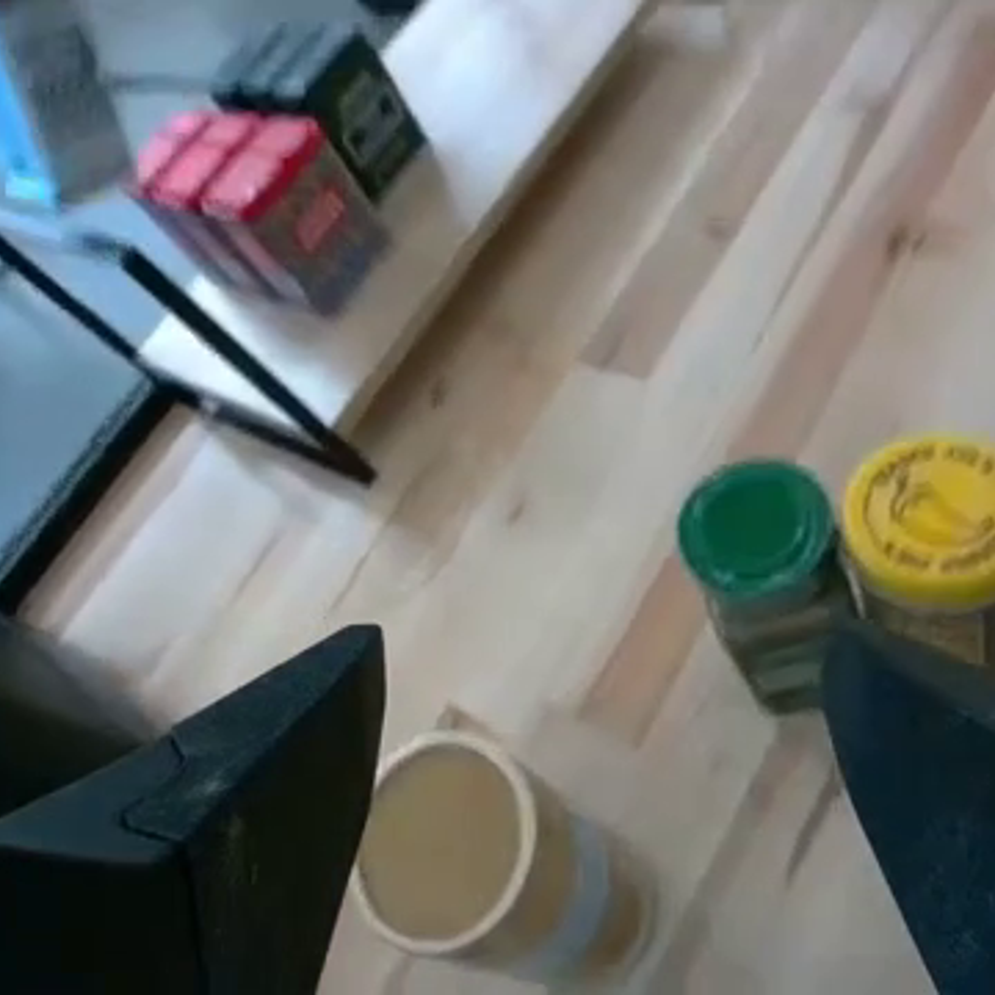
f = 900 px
1. Would moving the tan-lidded jar at pixel (451, 841) rightward in the camera view bring it horizontally closer to the green-lidded jar at pixel (758, 565)?
A. no B. yes
B.
2. Asked to hand over the left-hand one of the two as seen in the picture, which would you give, the tan-lidded jar at pixel (451, 841) or the yellow-lidded jar at pixel (943, 540)?
A. the yellow-lidded jar B. the tan-lidded jar
B.
3. With x set to the green-lidded jar at pixel (758, 565)'s center column, would img[:, x:] contain the yellow-lidded jar at pixel (943, 540)'s center?
A. yes B. no
A.
4. If objects were handed over in order from the top of the image to the bottom, which of the tan-lidded jar at pixel (451, 841) or the green-lidded jar at pixel (758, 565) would be handed over last?
A. the tan-lidded jar B. the green-lidded jar
A.
